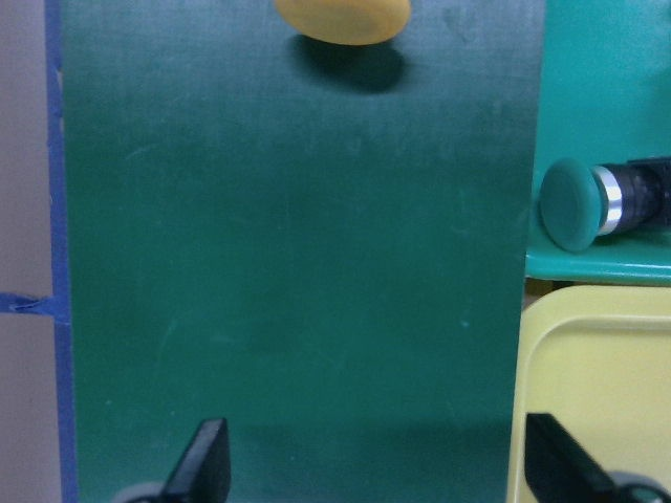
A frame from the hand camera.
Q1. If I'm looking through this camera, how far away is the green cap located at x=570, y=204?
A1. 198 mm.

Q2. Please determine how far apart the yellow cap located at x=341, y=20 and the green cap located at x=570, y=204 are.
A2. 122 mm.

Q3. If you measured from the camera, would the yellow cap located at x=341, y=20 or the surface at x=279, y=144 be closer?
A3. The yellow cap located at x=341, y=20.

